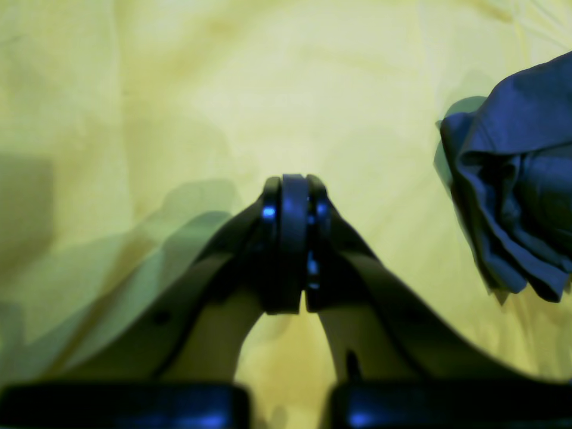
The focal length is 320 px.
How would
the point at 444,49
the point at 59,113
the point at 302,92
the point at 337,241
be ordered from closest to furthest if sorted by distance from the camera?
the point at 337,241, the point at 59,113, the point at 302,92, the point at 444,49

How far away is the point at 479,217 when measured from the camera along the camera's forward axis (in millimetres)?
254

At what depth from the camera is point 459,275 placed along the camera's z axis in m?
0.243

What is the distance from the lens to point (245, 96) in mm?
168

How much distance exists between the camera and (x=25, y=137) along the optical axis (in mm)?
118

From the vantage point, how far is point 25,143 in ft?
0.386

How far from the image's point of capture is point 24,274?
11.1 cm

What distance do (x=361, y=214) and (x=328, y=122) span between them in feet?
0.193

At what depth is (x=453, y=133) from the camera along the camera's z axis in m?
0.251

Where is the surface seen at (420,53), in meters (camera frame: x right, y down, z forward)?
(0.107, -0.127, 0.256)

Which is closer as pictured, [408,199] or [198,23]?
[198,23]

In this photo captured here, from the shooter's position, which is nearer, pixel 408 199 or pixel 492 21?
pixel 408 199

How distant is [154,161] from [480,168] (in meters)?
0.241

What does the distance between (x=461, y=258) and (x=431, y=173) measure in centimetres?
7.0

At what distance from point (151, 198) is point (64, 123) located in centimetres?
4.2

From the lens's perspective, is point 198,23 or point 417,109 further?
point 417,109

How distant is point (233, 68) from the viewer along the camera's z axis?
0.167 metres

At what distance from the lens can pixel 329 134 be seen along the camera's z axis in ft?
0.637

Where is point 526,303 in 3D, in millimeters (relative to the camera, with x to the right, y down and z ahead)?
(222, 82, 295)

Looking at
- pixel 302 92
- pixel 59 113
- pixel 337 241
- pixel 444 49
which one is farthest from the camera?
pixel 444 49

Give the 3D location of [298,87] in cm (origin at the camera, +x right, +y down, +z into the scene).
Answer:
(0.7, -7.3, 18.7)

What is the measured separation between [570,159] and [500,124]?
7.1 cm

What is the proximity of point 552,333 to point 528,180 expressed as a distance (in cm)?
17.1
